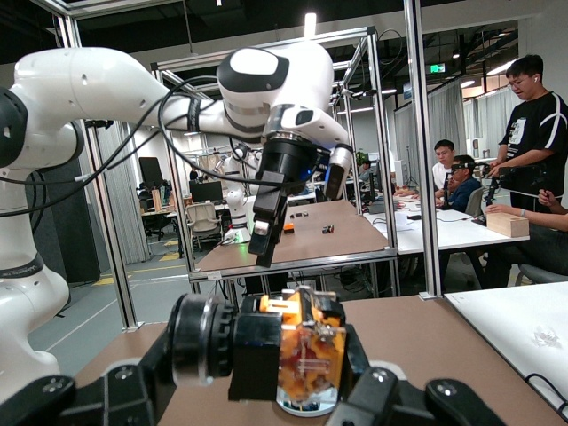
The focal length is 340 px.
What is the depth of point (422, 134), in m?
1.171
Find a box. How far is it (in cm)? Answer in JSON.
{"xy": [511, 225], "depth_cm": 190.4}
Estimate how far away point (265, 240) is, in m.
0.455
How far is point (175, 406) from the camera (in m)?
0.826
